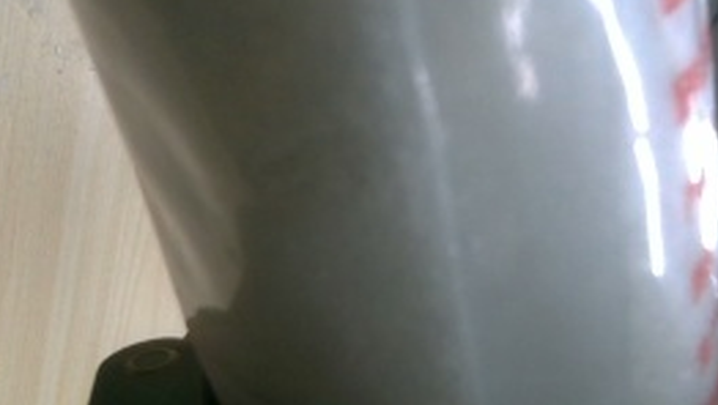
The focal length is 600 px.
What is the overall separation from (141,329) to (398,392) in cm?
27.5

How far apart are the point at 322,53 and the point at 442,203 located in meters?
0.015

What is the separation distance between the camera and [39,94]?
0.674ft

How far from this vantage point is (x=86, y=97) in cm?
22.7

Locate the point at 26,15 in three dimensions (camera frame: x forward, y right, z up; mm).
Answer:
(193, -102, 58)

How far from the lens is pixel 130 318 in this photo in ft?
0.950

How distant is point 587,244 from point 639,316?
10mm

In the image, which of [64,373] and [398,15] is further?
[64,373]

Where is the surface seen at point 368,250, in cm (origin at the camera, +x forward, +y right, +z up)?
(5.1, 0.1, -0.4)

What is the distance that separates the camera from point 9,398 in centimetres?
22.5

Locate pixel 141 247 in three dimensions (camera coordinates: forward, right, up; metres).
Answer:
(0.286, -0.100, -0.021)

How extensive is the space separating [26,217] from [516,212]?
0.206 meters

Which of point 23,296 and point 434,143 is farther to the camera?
point 23,296

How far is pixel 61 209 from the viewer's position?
0.228m

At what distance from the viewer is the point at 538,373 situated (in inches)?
2.17

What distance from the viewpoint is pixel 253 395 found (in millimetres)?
62

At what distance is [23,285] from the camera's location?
218mm

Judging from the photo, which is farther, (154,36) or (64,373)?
(64,373)

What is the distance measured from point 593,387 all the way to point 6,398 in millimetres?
229

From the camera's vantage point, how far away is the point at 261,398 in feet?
0.201

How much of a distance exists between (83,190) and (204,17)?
21.3cm
